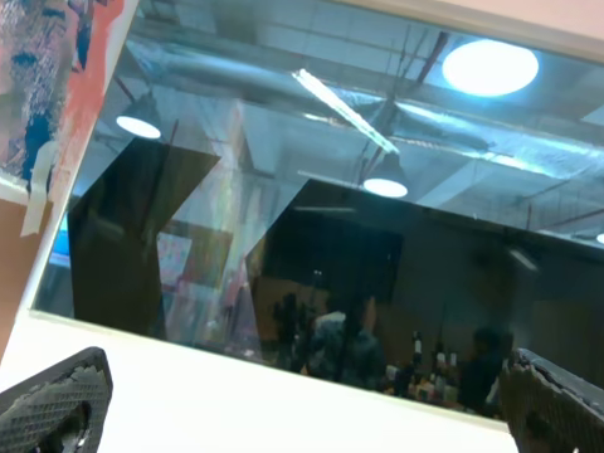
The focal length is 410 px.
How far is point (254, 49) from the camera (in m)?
0.973
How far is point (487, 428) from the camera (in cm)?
84.5
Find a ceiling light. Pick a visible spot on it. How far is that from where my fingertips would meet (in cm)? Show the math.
Where the fingertips would meet: pixel (299, 372), depth ~ 9.5 cm
Ceiling light: pixel (490, 66), depth ~ 97.5 cm
Forward = object depth - fingertip depth = 97.5 - 9.5 = 88.0 cm
Right of the fingertips ~ 44.8 cm
Down from the fingertips ~ -42.2 cm
Straight-line distance = sqrt(forward**2 + right**2 + down**2) = sqrt(88.0**2 + 44.8**2 + (-42.2)**2) = 107.4 cm
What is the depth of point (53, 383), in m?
0.074
